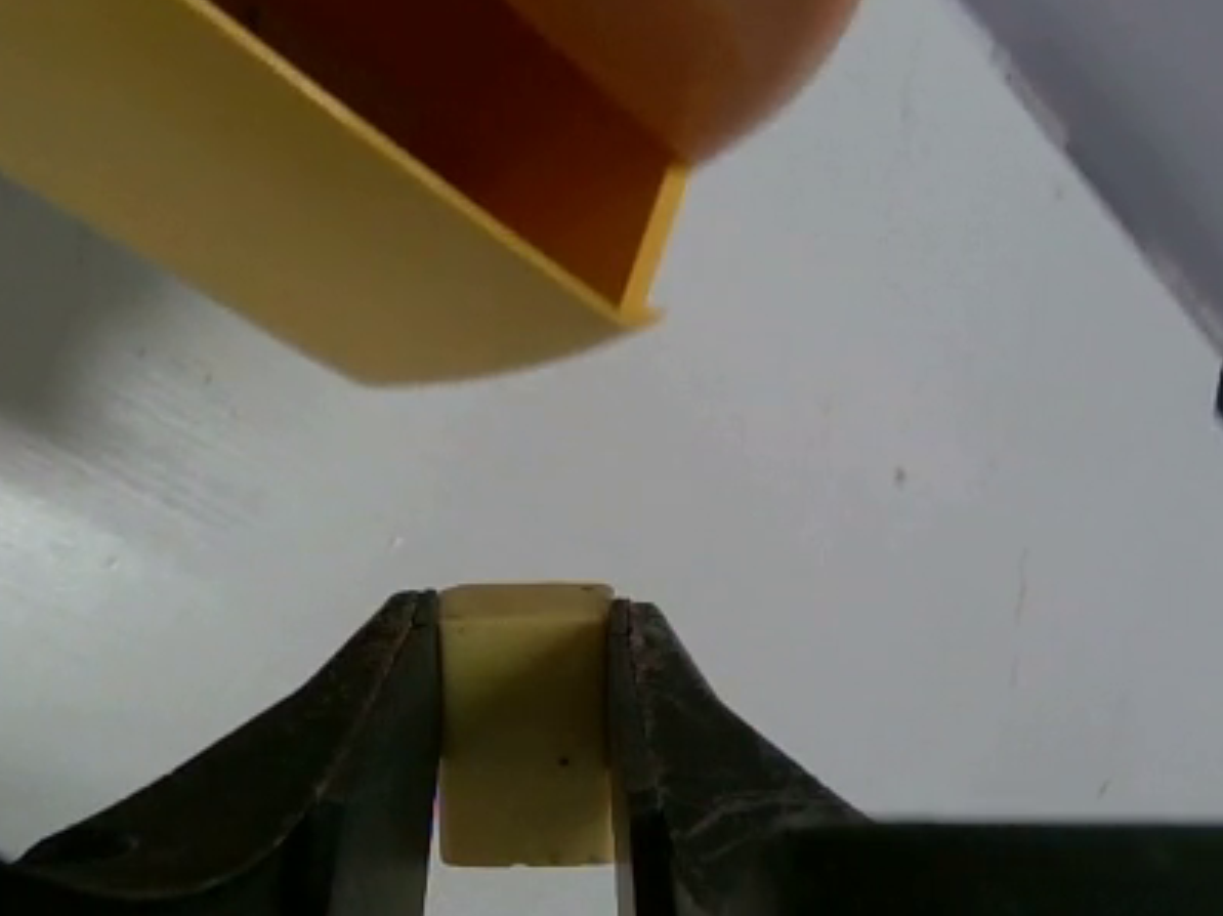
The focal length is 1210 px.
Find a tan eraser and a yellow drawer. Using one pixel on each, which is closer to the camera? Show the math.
Tan eraser: pixel (520, 800), depth ≈ 14.1 cm
Yellow drawer: pixel (106, 78), depth ≈ 16.2 cm
Depths: 14.1 < 16.2
Answer: tan eraser
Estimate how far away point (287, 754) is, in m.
0.094
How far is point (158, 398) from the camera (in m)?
0.315
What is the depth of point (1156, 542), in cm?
67.0
